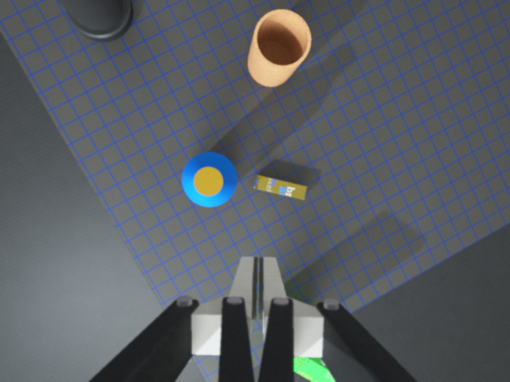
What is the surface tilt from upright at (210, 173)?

Around 90 degrees.

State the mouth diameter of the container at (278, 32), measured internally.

Around 0.065 m.

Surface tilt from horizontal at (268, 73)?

Around 90 degrees.

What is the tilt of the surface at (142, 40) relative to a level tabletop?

Around 0 degrees.

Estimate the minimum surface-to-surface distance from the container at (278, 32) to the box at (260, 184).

Around 0.138 m.

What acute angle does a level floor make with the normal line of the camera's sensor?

Around 83 degrees.

